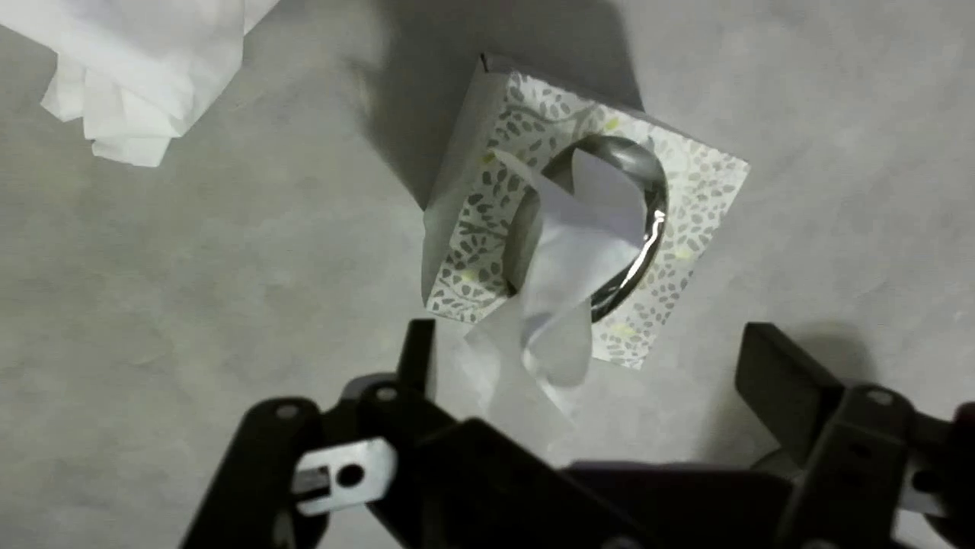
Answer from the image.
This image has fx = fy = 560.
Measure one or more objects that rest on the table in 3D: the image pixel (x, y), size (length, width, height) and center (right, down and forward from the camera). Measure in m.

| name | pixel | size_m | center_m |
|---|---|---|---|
| patterned tissue box | [519, 111] | [0.117, 0.109, 0.135] | [0.033, -0.045, 0.304] |

